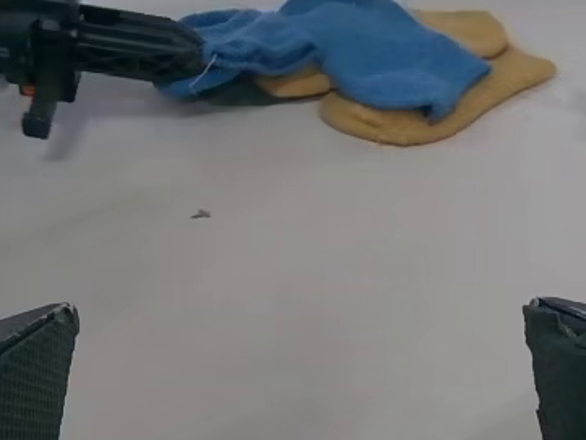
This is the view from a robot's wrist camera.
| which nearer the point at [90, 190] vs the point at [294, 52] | point at [90, 190] |
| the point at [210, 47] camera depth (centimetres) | 34.8 |
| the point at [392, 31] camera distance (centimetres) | 38.5 |
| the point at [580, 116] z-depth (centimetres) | 34.2 |
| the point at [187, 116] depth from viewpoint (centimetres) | 34.6 |
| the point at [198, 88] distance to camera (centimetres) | 34.5 |
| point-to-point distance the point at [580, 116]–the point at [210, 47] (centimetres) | 19.6 |
